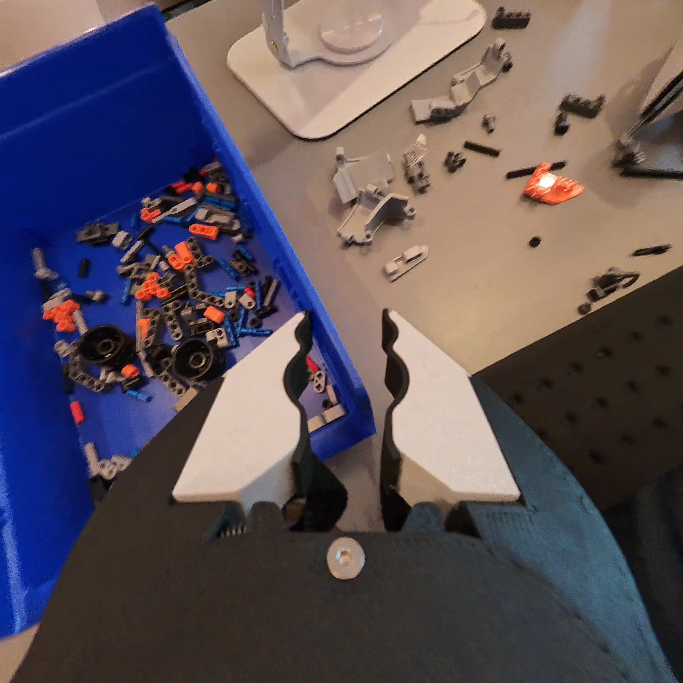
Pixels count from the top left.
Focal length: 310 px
what depth is the black perforated mat located at (614, 375) at
7.2 in
Depth of the blue bin located at (114, 147) minus depth of the surface at (145, 53)?
1.4 in
Compare the depth of the surface at (493, 4) and the surface at (331, 204); which is closer to the camera?
The surface at (331, 204)
which of the surface at (17, 540) and the surface at (480, 167) does the camera see from farther away
The surface at (480, 167)
what depth is the surface at (36, 226) at
10.5 in
Less than 7.8 in between the lens and the surface at (613, 82)? Return a boolean.
False
